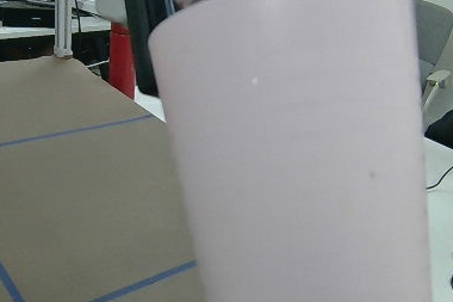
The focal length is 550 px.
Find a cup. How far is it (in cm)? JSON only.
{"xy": [287, 84], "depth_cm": 14.9}
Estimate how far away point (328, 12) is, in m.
0.148
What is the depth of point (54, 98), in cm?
110.8
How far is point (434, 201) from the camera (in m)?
1.087
